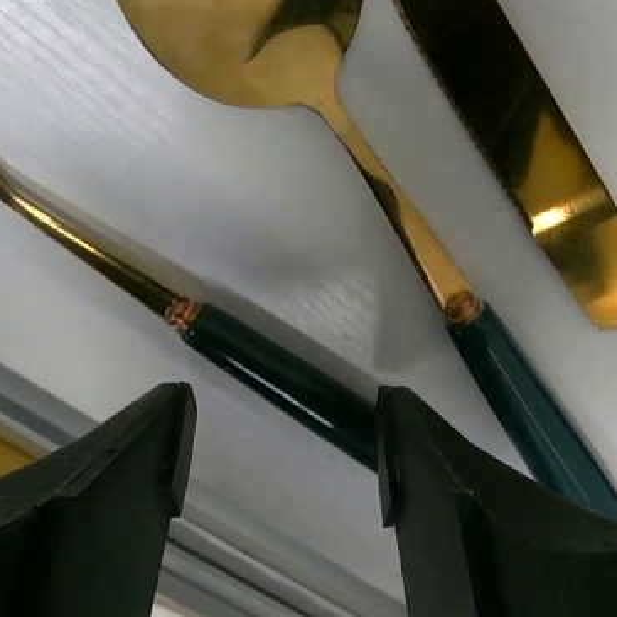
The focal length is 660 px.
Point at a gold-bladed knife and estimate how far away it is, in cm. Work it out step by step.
Position in the image: (482, 66)
Endpoints: (537, 242), (610, 198)
Span in the image = √((610 − 537)² + (242 − 198)²) = 85 px
Real span ≈ 1.6 cm
Depth = focal length × real span / span in the image = 660 × 1.6 / 85 = 12.4 cm
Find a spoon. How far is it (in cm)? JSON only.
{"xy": [243, 4], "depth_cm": 10.8}
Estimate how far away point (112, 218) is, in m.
0.137
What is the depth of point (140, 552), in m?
0.112
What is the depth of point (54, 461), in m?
0.098
